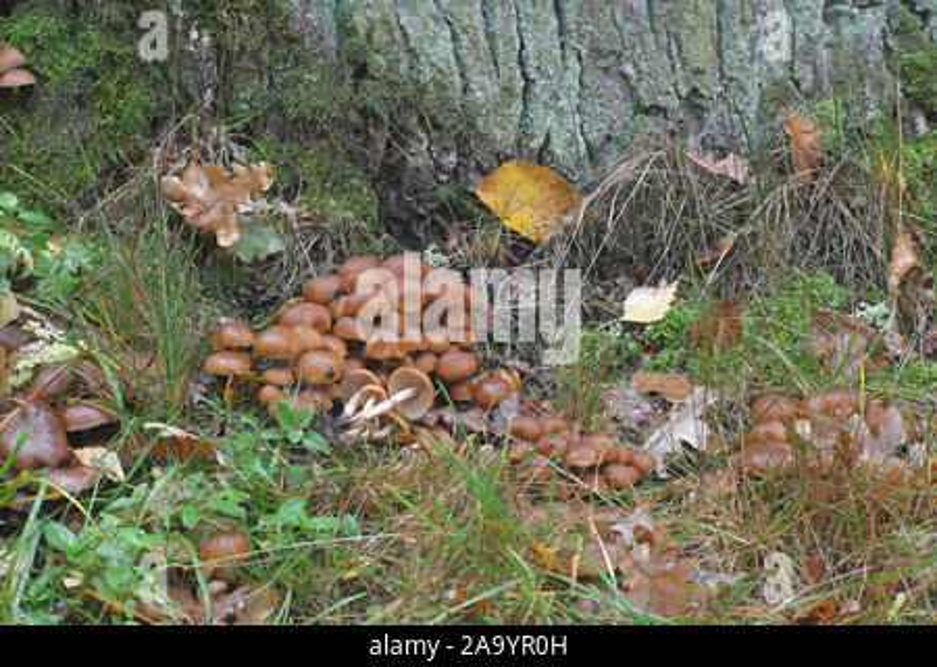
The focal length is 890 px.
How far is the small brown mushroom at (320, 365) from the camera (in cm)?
331.4
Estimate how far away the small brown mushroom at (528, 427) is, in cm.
328.1
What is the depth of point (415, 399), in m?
3.436
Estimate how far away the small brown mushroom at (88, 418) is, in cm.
297.1
